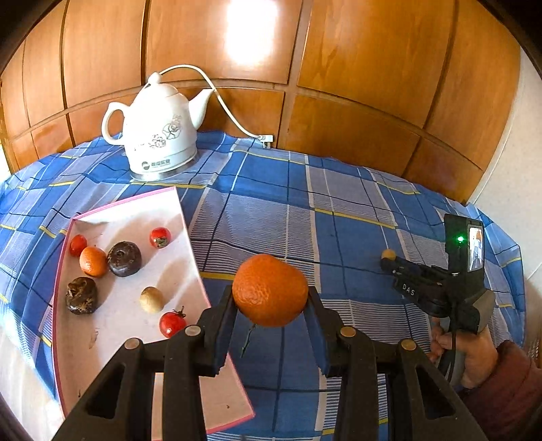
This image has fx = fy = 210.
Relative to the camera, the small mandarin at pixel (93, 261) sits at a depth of 173mm.
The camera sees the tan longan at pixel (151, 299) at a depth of 169mm.
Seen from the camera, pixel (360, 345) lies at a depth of 67mm.
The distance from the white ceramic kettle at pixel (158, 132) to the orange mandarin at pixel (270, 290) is 328mm.
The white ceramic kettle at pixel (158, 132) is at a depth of 281mm.
